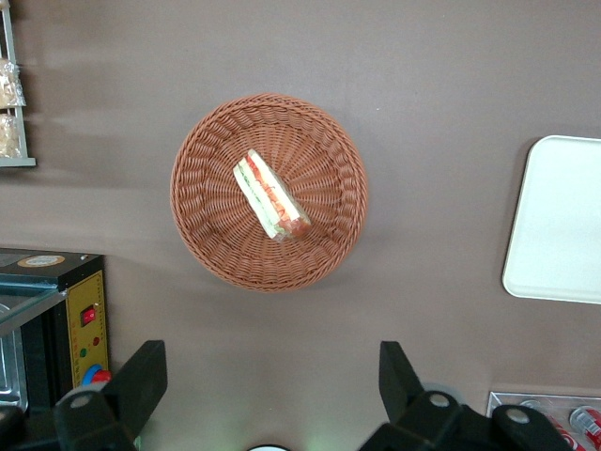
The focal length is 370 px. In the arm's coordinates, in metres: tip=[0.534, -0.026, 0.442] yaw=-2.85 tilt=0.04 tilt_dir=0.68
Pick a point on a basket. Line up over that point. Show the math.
Basket: at (211, 249)
Going straight down, the gripper lands at: (301, 226)
Offset right in the picture ≈ -0.147 m
Offset up in the picture ≈ -0.052 m
Picture right, in the arm's axes = (cos(yaw), sin(yaw)) = (cos(-2.85), sin(-2.85)) = (-0.958, -0.287)
Picture up, in the arm's axes = (-sin(yaw), cos(yaw)) = (0.287, -0.958)
Move = offset right × picture right + offset up × picture up = -0.147 × (-0.958, -0.287) + (-0.052) × (0.287, -0.958) = (0.126, 0.092) m
New position = tip + move = (0.534, -0.026) + (0.126, 0.092) = (0.660, 0.066) m
Distance to move = √(0.126² + 0.092²) = 0.156 m
Already lined up (within 0.02 m)? 0.156 ≥ 0.02, so no
